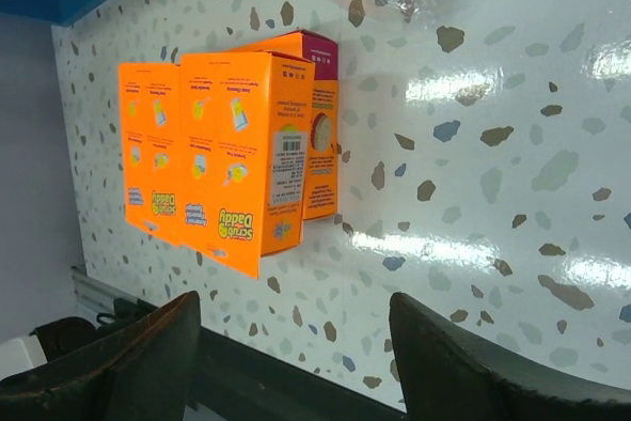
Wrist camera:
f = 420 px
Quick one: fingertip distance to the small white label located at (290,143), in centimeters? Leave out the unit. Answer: 16.2
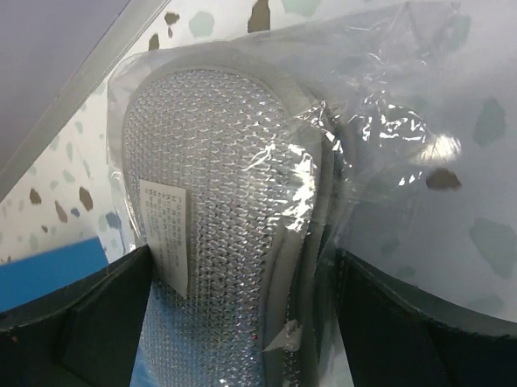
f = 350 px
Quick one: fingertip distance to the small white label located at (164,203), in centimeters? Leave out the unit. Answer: 4.4
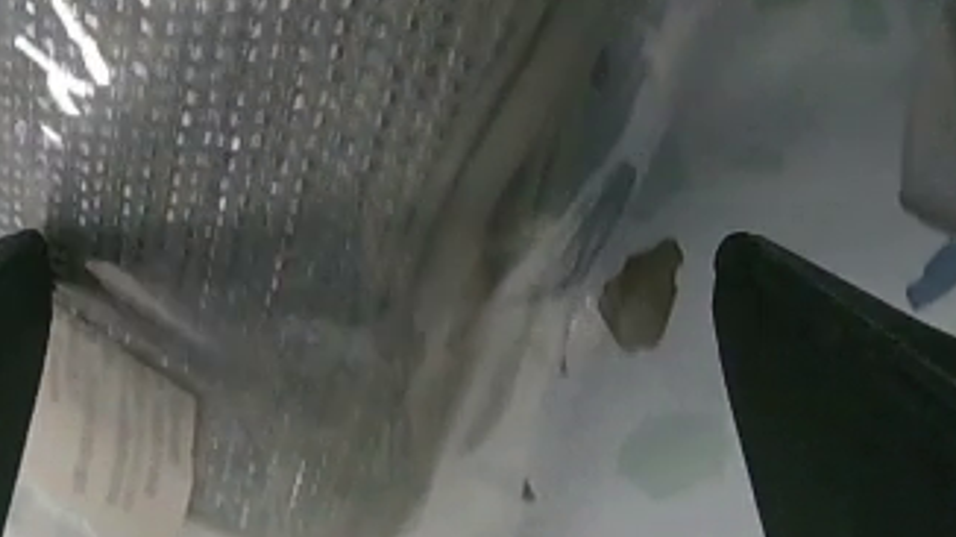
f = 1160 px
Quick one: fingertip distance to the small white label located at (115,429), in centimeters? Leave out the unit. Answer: 4.5
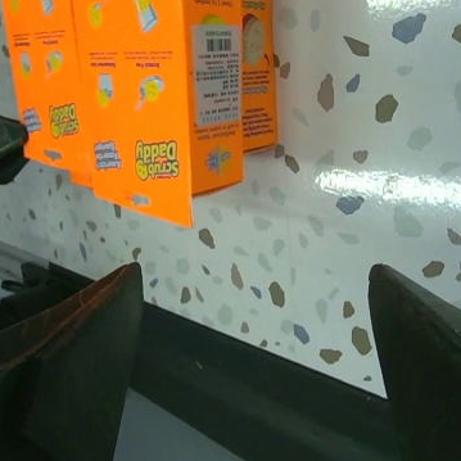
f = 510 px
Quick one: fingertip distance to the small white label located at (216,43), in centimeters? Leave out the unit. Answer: 15.0
